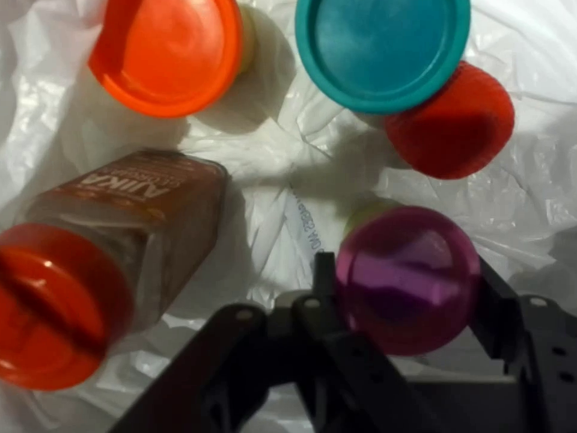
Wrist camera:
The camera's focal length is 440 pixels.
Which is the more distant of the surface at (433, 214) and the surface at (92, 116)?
the surface at (92, 116)

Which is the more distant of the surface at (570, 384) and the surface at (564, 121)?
the surface at (564, 121)

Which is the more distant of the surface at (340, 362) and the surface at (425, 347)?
the surface at (425, 347)

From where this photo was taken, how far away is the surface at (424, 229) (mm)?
roughly 147 mm

